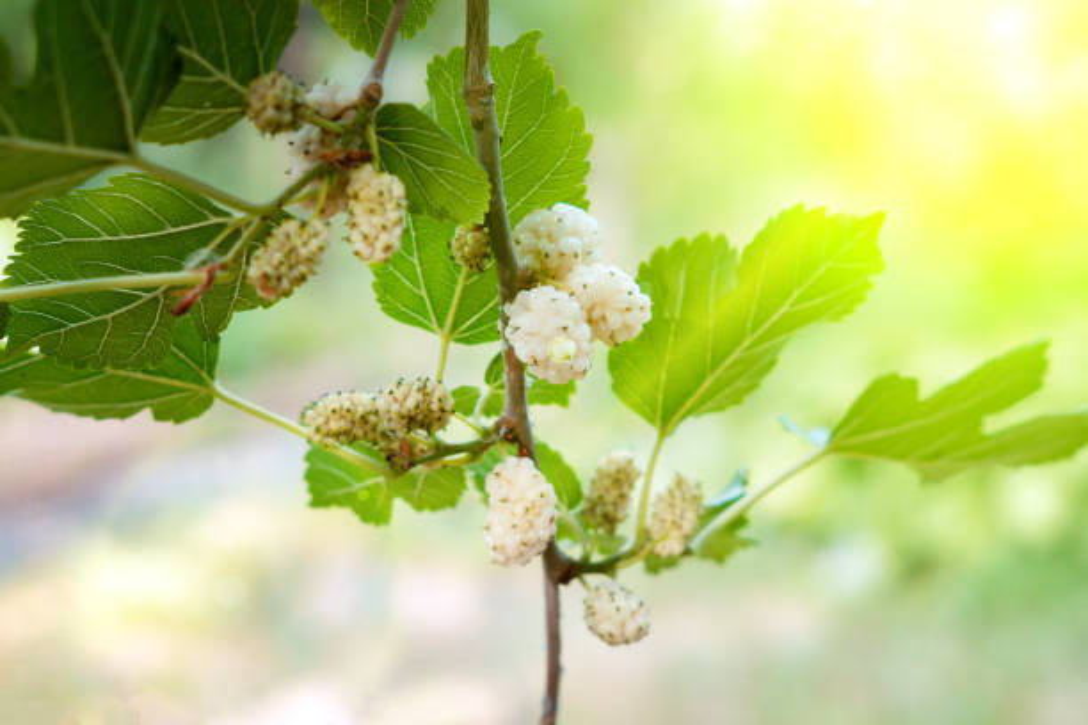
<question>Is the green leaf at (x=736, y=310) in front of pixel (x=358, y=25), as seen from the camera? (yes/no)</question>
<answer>no</answer>
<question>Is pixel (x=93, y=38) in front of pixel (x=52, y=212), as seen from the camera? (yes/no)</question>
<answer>yes</answer>
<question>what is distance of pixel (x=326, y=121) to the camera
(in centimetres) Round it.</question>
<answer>about 19 centimetres</answer>
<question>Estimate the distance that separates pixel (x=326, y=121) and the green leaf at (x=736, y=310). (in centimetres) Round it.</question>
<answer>about 9 centimetres</answer>
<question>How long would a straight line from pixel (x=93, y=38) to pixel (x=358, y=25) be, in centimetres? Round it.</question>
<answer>about 5 centimetres</answer>
